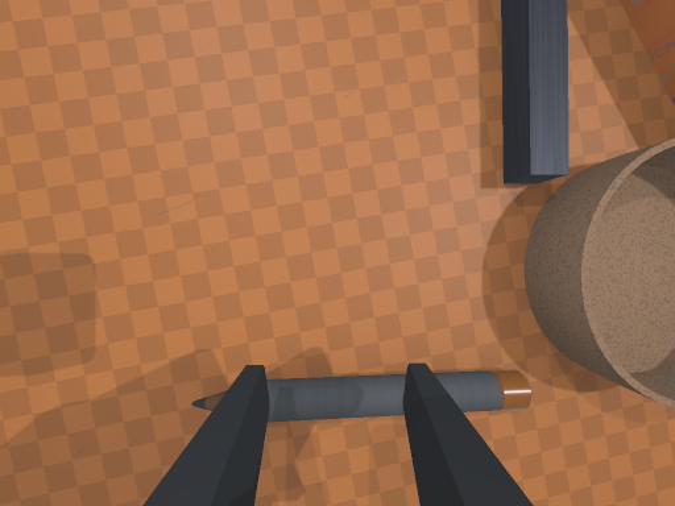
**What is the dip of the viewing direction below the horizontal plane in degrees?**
85

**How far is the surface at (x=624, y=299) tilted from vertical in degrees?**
90

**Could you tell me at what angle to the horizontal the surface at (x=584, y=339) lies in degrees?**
90

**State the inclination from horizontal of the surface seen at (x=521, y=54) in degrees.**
90

